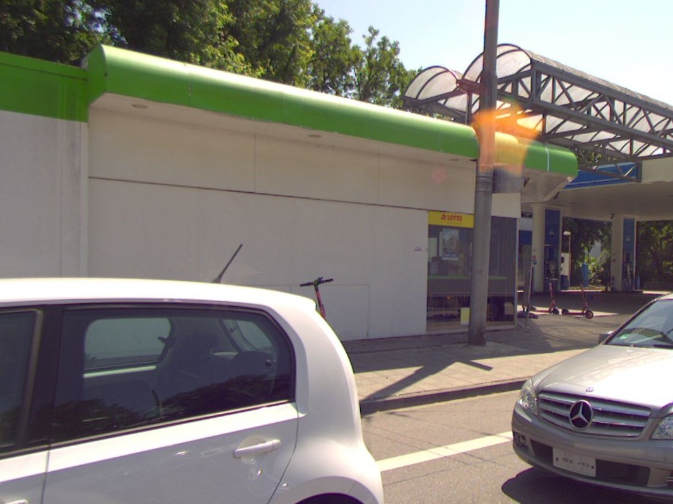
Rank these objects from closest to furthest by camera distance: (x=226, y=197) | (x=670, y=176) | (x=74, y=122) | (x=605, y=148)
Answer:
(x=74, y=122) → (x=226, y=197) → (x=605, y=148) → (x=670, y=176)

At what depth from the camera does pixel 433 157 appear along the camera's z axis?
12.0m

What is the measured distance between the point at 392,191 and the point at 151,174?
4.37 meters

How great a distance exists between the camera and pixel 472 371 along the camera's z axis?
29.5 feet

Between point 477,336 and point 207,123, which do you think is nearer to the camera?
point 207,123

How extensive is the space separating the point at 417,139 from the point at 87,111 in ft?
16.2

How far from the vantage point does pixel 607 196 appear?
28.7 meters

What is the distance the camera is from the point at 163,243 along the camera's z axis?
31.0 feet

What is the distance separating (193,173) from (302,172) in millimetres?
1862

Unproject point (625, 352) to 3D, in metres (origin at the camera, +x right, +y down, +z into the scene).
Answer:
(2.26, 0.76, 4.67)

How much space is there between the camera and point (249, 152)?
10160 mm

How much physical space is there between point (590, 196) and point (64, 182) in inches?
1019

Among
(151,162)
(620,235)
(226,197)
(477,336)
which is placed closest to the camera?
(151,162)

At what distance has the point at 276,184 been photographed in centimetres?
1039

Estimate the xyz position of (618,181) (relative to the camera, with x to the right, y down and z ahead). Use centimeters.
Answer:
(1124, -274, 2393)

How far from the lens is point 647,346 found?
15.2 feet

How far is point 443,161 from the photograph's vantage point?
1230 centimetres

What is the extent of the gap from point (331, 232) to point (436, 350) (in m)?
2.68

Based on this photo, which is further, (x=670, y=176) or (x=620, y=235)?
(x=620, y=235)

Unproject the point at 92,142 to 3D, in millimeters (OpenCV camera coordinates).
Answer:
(-3245, -1405, 8926)

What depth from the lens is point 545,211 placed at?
32.3m

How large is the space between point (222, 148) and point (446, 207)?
185 inches

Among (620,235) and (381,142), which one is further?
(620,235)
